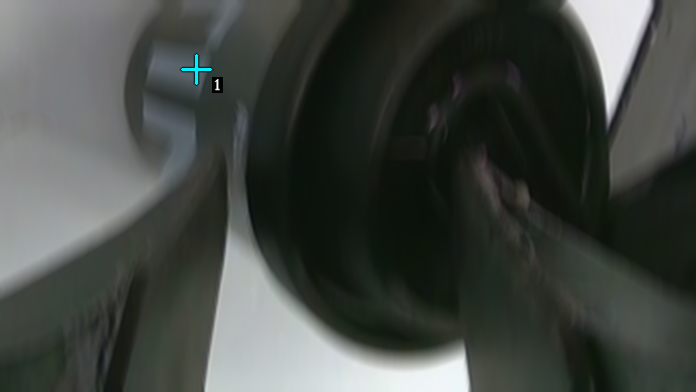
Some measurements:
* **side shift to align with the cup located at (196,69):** 3 cm to the left
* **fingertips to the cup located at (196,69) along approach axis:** 3 cm
